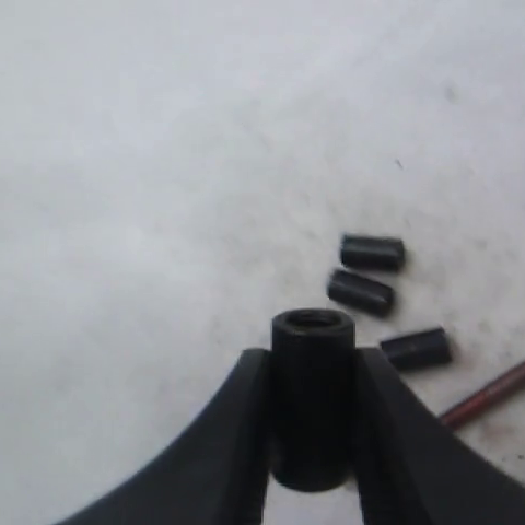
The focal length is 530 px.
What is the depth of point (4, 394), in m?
0.35
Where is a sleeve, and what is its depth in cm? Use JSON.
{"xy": [313, 422], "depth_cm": 10.8}
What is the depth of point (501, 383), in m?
0.26
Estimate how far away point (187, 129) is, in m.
0.38
